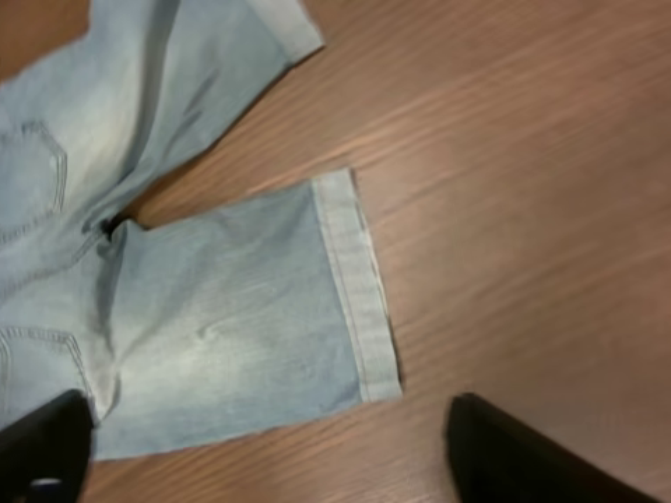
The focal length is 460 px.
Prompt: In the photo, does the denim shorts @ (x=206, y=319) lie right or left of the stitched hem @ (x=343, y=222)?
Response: Left

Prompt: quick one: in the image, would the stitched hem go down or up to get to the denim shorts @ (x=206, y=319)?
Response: Down

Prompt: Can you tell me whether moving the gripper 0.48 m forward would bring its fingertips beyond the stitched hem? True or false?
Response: True

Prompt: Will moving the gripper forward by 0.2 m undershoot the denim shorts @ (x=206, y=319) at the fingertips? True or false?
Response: True

